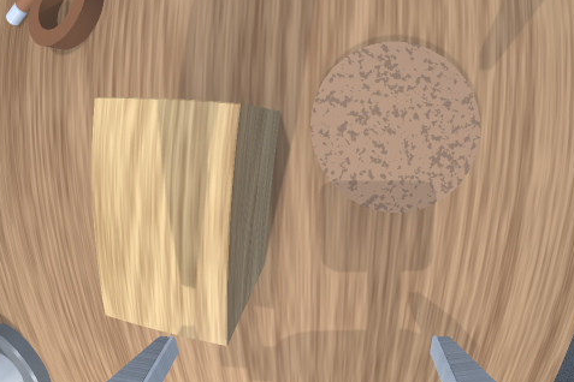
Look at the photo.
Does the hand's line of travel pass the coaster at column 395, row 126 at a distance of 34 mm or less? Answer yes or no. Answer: No.
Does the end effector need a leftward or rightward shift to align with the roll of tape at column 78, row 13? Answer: Left.
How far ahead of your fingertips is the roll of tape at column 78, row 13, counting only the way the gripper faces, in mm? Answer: About 79 mm.
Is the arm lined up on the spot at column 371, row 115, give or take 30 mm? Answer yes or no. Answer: No.
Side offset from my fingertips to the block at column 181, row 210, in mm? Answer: Left by 38 mm.
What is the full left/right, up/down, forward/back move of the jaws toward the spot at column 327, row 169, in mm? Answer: Right by 9 mm, up by 40 mm, forward by 88 mm.
